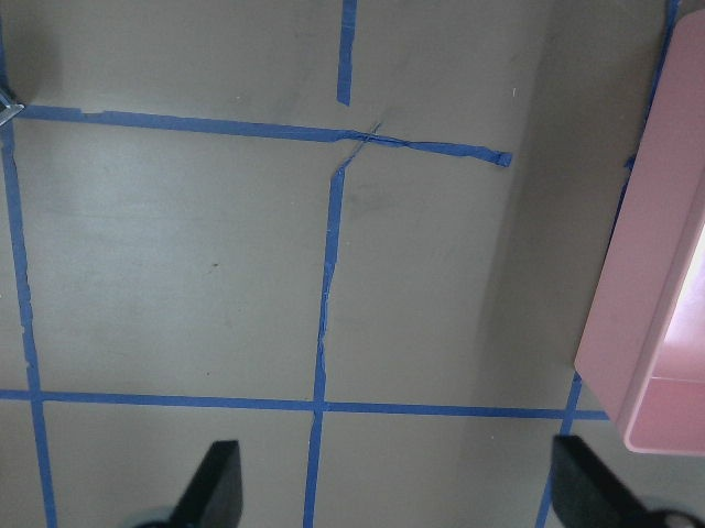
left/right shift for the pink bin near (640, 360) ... right 19.1 centimetres
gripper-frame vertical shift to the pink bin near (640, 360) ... down 3.1 centimetres
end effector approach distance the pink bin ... 20.5 centimetres
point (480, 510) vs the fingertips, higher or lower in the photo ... lower
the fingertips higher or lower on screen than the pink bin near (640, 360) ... lower
